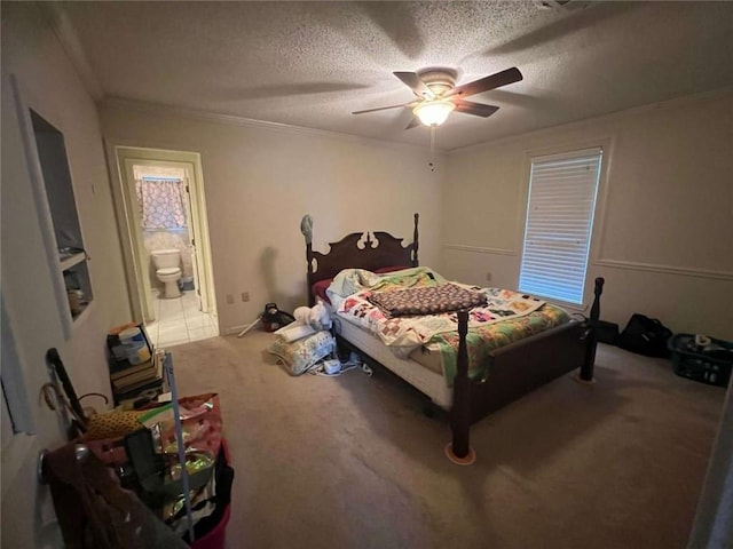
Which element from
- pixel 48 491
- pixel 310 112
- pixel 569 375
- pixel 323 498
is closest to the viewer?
pixel 48 491

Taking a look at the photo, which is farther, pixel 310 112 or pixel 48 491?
pixel 310 112

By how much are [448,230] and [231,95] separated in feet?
11.9

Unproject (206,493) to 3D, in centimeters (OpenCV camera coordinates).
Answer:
(-66, 90, 125)

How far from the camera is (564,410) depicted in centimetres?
214

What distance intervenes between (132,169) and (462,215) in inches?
173

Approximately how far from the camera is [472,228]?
15.4 feet

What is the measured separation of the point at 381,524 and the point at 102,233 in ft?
9.13

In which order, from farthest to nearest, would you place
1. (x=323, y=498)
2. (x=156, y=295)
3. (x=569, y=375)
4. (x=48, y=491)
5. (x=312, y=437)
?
(x=156, y=295) → (x=569, y=375) → (x=312, y=437) → (x=323, y=498) → (x=48, y=491)

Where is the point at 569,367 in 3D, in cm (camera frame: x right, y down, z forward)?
(158, 73, 236)

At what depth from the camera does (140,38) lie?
1.80 metres

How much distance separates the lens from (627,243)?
3.18 metres

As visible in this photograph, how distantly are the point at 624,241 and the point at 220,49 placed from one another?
4006mm

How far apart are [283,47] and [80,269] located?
1.84 m

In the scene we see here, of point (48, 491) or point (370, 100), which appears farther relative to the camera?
point (370, 100)

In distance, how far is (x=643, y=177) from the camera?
119 inches

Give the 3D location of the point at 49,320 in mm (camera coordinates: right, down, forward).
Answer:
(-1238, 181, 1187)

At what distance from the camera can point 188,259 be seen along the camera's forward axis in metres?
5.58

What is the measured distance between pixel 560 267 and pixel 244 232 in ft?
12.6

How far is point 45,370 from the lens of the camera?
109cm

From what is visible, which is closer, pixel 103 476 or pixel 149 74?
pixel 103 476

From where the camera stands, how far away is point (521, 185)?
157 inches

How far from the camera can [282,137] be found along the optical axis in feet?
11.6
